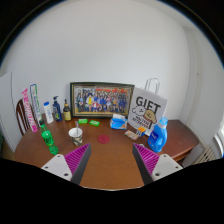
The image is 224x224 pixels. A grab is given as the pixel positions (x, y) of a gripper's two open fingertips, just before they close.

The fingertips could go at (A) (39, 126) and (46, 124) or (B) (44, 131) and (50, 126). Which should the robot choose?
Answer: A

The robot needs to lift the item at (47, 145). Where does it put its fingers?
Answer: [[37, 126], [46, 126]]

